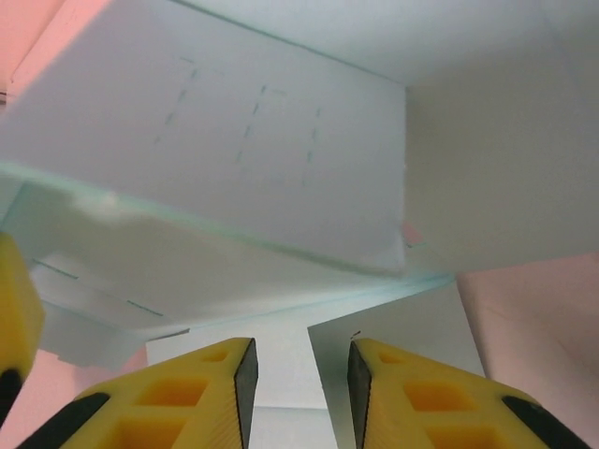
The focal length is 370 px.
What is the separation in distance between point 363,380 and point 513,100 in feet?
0.278

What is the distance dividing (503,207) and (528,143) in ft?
0.060

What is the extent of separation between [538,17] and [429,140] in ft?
0.136

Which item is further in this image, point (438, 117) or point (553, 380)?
point (438, 117)

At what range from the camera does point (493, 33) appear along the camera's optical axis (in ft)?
0.342

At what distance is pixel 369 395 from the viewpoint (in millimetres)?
71

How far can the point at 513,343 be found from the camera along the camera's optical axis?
0.325 feet

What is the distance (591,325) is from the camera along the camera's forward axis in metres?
0.088

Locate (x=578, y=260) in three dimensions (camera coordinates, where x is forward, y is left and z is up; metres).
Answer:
(0.090, -0.070, -0.009)

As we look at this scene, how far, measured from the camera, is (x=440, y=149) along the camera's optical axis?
0.113m

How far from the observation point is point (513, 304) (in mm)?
99

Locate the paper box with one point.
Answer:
[281,140]

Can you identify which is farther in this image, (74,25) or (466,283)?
(74,25)

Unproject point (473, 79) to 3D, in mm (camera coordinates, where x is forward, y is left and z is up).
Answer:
(108, -52, 43)

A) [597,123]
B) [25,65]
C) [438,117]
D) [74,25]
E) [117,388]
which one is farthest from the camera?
[25,65]

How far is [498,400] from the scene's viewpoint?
6.1 centimetres

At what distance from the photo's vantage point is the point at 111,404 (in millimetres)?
60

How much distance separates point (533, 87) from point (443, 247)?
0.162 feet
